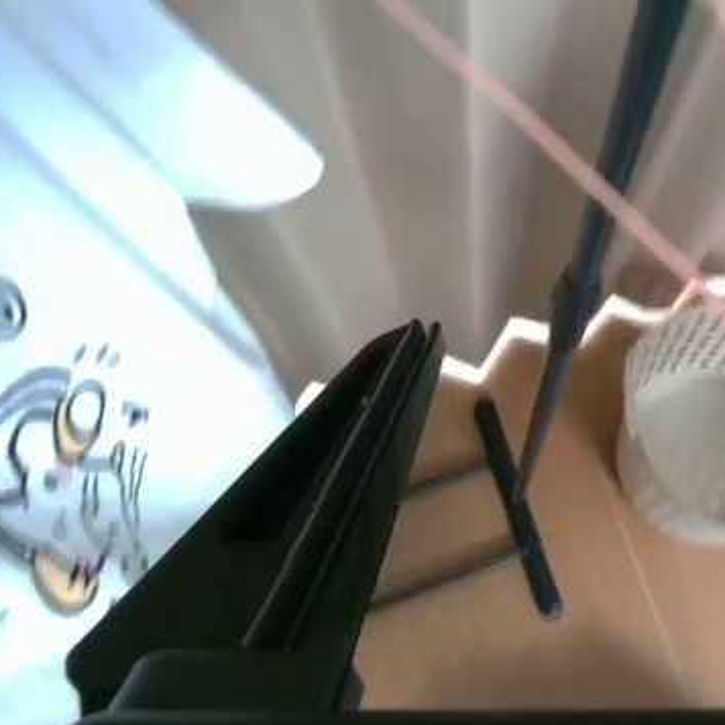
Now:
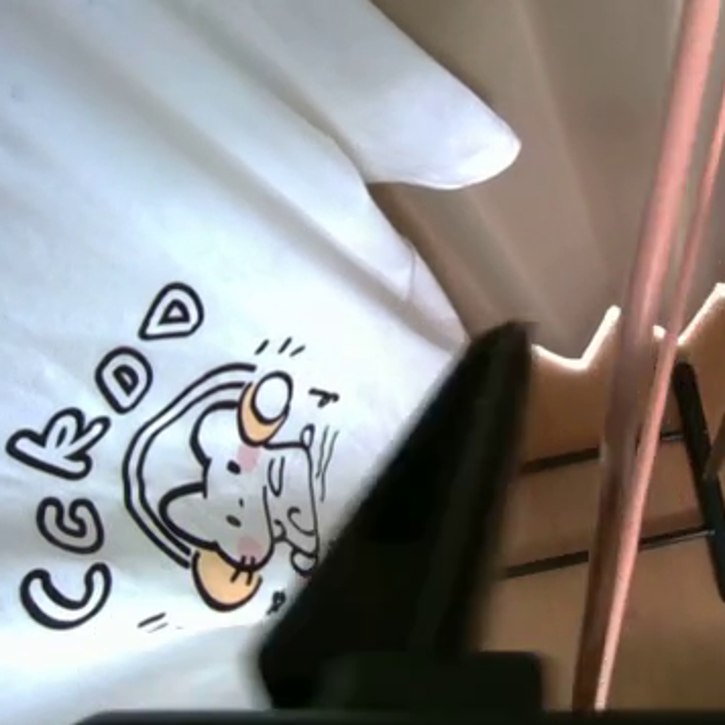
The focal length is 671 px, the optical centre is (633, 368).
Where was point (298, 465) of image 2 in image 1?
[110, 484]
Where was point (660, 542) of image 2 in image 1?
[474, 570]
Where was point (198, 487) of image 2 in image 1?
[19, 499]
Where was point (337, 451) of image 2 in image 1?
[146, 473]
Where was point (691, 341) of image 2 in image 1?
[489, 378]
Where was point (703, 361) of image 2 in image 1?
[502, 395]
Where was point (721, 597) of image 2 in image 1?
[540, 614]
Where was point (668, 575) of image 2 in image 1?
[485, 600]
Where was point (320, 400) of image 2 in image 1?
[132, 416]
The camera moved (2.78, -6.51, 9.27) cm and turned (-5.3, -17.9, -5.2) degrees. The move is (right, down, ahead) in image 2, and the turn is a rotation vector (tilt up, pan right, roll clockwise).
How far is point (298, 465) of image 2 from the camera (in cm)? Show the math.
Same point in image 1: (110, 484)
Lens distortion: too large to triangulate
Depth: about 50.0 cm
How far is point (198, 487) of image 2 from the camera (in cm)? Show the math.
Same point in image 1: (19, 499)
Lens distortion: too large to triangulate
Depth: about 39.2 cm
